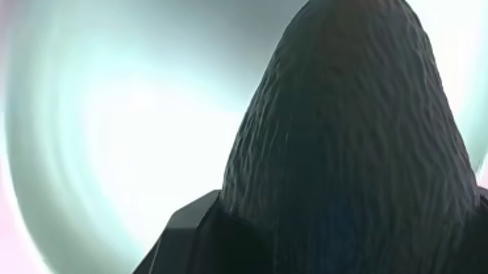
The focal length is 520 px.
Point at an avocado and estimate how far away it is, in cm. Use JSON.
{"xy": [347, 214], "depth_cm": 8.7}
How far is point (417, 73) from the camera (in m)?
0.094
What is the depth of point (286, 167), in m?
0.089
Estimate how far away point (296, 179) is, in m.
0.089
